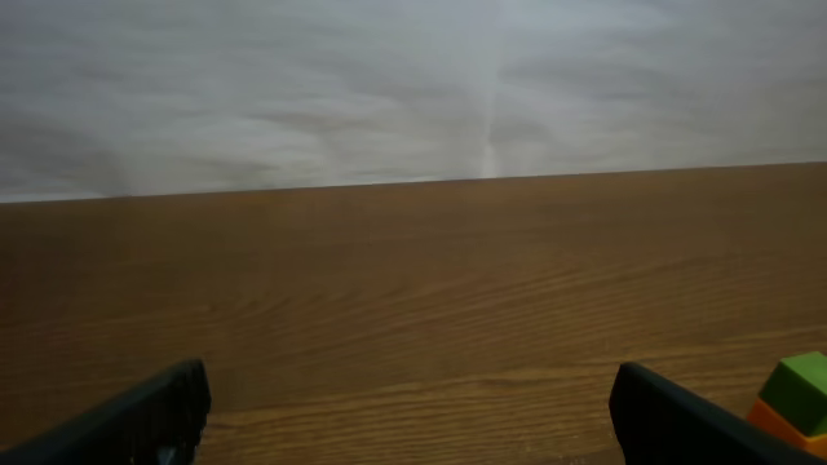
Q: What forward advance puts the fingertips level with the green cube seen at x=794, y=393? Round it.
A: Close to 0.09 m.
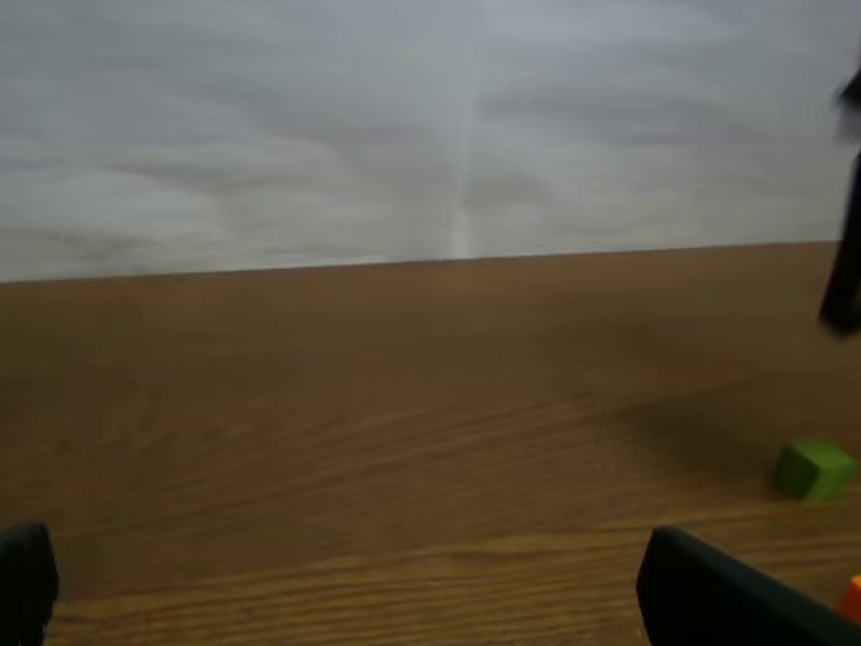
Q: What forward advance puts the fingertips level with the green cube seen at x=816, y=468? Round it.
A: Close to 0.22 m.
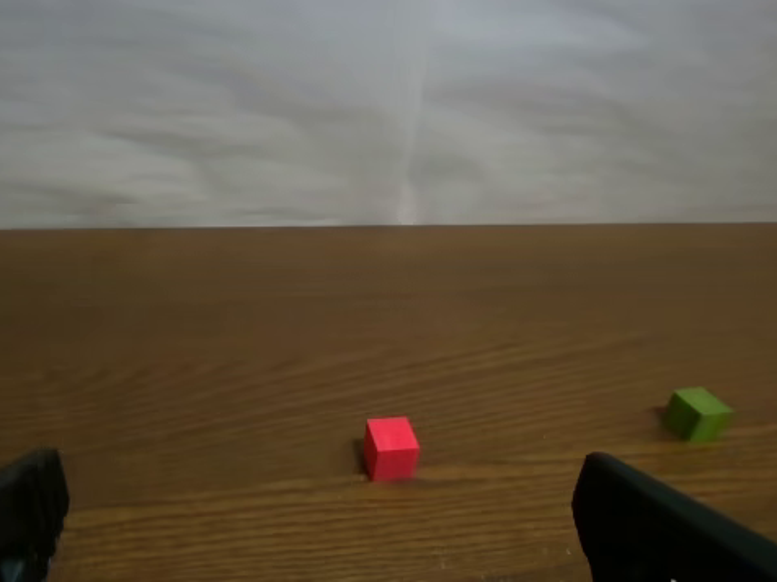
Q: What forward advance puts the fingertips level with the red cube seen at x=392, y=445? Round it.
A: Close to 0.17 m.
